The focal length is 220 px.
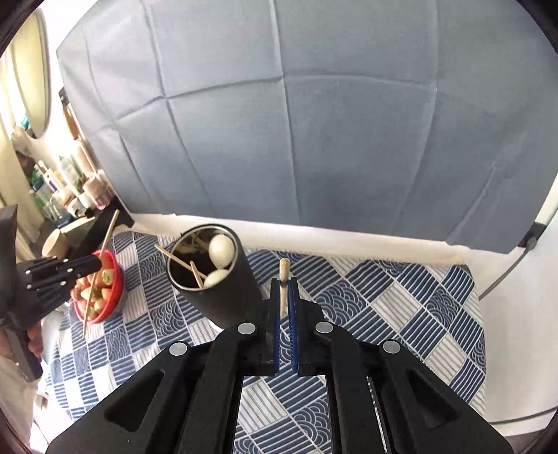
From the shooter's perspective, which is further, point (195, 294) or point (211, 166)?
point (211, 166)

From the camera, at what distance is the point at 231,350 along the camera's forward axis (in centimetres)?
6.6

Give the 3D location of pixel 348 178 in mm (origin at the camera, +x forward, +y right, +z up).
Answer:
(345, 115, 81)

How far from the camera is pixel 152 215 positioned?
0.59 metres

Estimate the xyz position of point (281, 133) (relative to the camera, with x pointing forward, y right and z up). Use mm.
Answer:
(314, 3, 143)

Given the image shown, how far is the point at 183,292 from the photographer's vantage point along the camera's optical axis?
0.24 meters

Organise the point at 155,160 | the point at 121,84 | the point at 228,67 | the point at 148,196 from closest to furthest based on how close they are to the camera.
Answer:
1. the point at 228,67
2. the point at 121,84
3. the point at 155,160
4. the point at 148,196

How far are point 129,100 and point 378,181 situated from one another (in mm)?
492

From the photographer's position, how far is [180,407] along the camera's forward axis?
45 mm

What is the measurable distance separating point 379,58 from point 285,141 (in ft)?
0.63

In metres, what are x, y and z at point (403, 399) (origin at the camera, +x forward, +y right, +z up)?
(0.041, 0.036, -0.050)

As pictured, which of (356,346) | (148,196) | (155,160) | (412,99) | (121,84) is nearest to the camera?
(356,346)

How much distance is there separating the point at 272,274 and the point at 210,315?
0.506ft

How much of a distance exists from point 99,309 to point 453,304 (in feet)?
2.30

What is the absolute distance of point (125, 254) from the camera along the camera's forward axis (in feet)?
1.60

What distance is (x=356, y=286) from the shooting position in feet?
1.22

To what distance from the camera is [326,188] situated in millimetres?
374

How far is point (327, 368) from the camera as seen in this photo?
6.6cm

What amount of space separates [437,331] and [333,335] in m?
0.36

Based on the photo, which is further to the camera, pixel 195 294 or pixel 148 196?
pixel 148 196

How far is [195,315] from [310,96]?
0.41m

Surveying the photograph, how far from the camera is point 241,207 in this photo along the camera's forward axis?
47.2 cm

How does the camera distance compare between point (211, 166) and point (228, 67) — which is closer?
point (228, 67)
